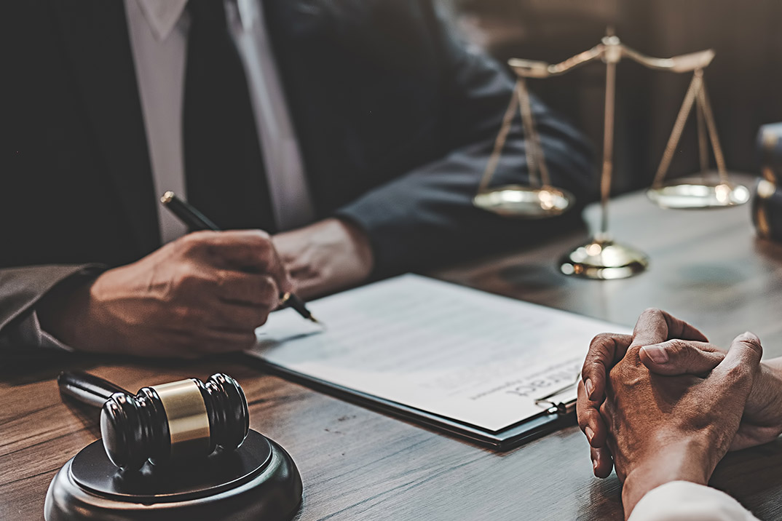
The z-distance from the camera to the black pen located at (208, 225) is 95.4 cm.
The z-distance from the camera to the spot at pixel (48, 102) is 106.0 cm.
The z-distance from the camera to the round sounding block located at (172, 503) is 70.2 cm.
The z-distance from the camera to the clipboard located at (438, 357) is 89.9 cm.
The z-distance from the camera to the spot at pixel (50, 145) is 106.4 cm.
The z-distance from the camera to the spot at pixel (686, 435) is 73.6 cm.
